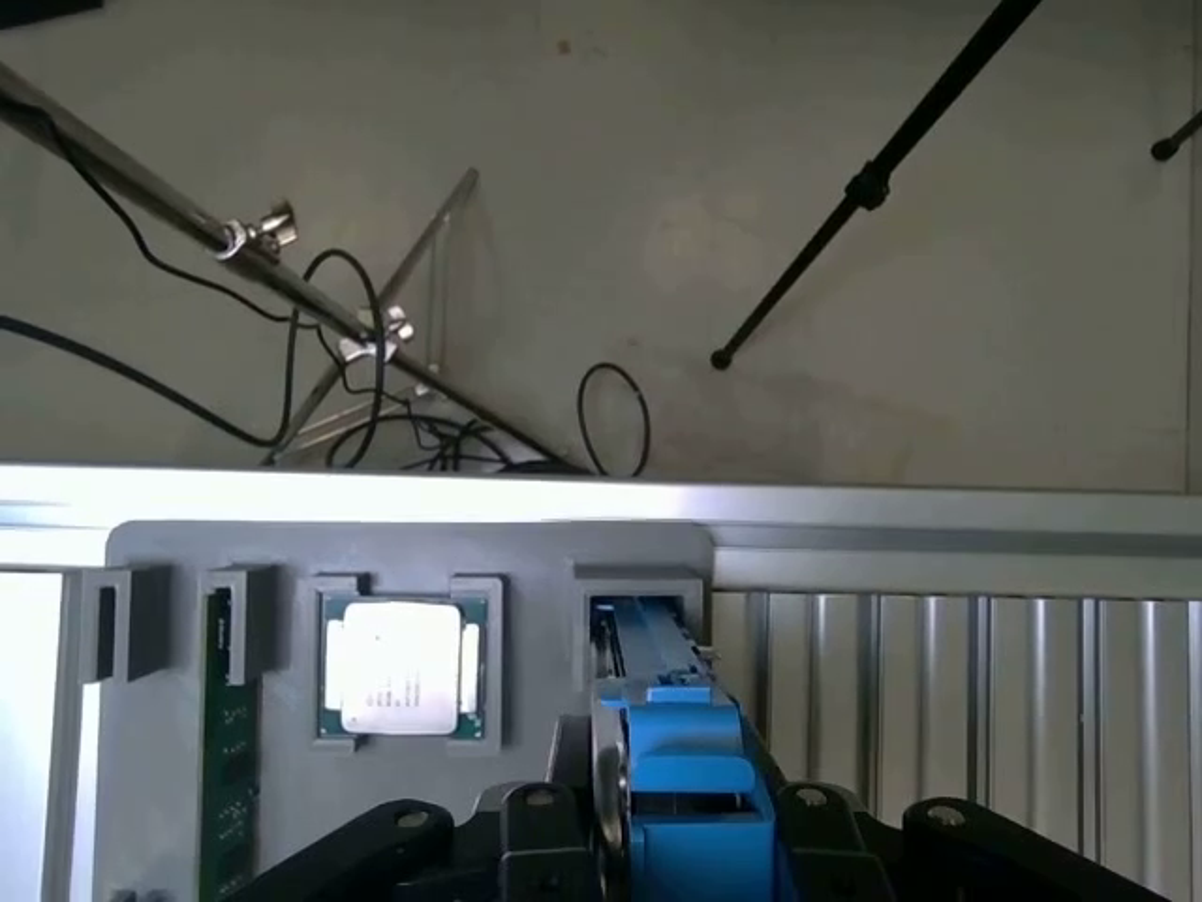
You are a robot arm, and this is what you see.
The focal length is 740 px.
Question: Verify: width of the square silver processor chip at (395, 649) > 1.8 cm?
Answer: yes

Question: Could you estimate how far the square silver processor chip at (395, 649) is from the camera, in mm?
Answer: 237

